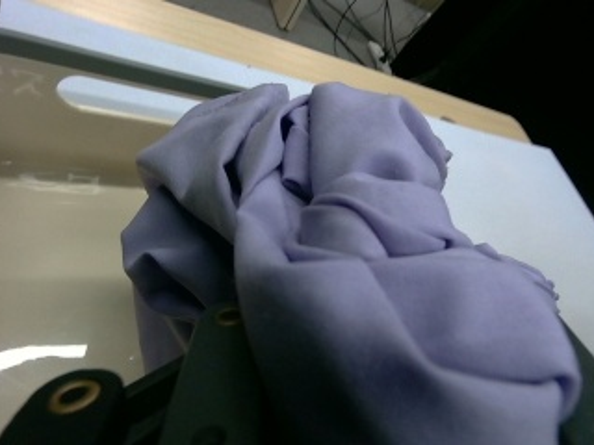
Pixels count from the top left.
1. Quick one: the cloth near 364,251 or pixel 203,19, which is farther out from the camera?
Pixel 203,19, it's more distant.
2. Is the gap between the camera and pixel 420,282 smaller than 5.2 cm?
no
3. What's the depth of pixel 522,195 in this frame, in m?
Pixel 522,195 sits about 0.565 m away.
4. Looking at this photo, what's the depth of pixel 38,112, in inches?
Close to 8.8 in.
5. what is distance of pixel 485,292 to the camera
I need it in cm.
It's 6.3 cm away.
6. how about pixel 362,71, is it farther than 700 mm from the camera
no
